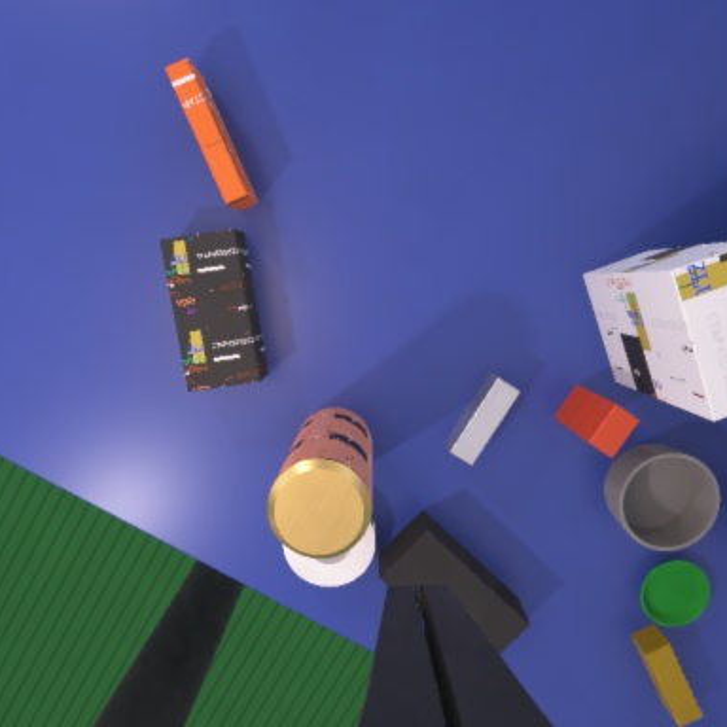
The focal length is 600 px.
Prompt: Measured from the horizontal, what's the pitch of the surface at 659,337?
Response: ~90 deg

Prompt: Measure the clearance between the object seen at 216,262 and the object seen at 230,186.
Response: ~1.5 cm

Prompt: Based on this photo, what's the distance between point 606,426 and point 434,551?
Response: ~14.1 cm

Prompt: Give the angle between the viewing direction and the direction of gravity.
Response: ~8 deg

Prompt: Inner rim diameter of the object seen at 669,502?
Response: ~6.4 cm

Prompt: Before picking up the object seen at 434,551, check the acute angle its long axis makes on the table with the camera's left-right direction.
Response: ~44 deg

